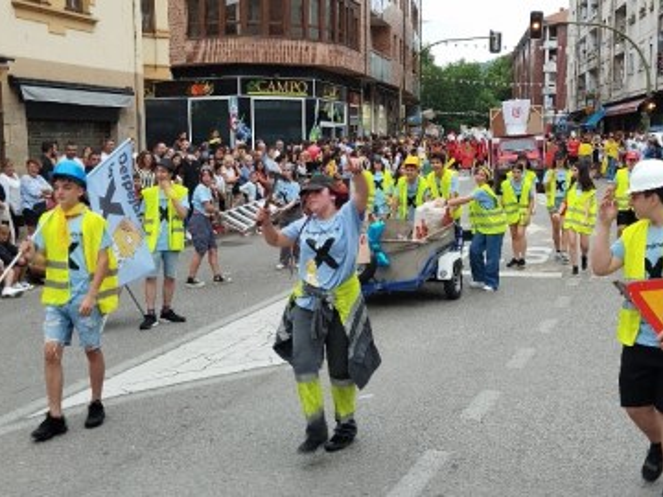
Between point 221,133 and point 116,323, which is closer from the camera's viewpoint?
point 116,323

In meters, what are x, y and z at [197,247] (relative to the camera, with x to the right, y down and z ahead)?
(-1.71, -0.01, 12.59)

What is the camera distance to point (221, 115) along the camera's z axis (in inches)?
1425

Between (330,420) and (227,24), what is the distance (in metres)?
30.7

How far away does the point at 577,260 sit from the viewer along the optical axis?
12988 mm

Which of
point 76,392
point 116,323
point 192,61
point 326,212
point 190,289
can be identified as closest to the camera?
point 326,212

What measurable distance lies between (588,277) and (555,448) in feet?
24.0

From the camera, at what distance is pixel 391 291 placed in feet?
35.3

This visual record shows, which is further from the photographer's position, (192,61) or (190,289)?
(192,61)

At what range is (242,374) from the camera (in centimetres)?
760

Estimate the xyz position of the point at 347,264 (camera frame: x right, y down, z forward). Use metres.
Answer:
(0.09, 0.09, 5.58)

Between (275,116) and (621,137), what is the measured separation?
49.4 feet

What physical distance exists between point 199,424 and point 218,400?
0.60 m

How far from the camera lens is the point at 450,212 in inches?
438

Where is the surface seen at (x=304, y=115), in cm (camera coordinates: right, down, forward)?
(-100, -502, 3660)

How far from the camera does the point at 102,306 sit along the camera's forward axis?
6.24 meters

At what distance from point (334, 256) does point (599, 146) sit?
36.0 meters

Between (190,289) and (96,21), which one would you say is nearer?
(190,289)

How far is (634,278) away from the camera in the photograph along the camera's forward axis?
4570 millimetres

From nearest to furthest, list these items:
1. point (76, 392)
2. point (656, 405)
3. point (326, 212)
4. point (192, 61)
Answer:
point (656, 405) < point (326, 212) < point (76, 392) < point (192, 61)

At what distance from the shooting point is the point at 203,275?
13.7 m

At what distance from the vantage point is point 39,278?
13.7 m

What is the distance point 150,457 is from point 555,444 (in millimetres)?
2337
